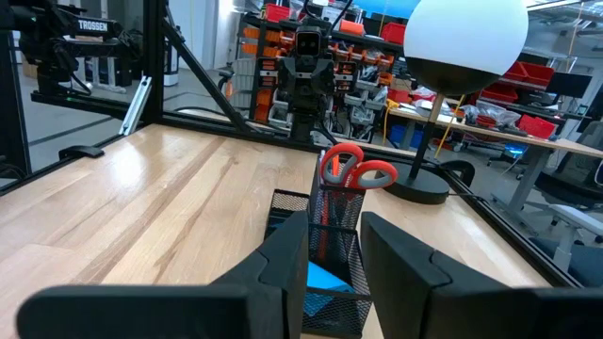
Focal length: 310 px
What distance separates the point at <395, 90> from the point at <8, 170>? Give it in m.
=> Looks like 2.440 m.
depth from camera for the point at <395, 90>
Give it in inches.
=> Somewhere near 97.1 in.
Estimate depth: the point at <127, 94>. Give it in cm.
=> Somewhere near 77.8 cm.
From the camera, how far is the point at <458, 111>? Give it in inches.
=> Roughly 93.2 in from the viewpoint.
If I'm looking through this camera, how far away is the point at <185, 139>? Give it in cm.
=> Somewhere near 66.2 cm.
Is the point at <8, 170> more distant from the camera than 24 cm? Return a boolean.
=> True
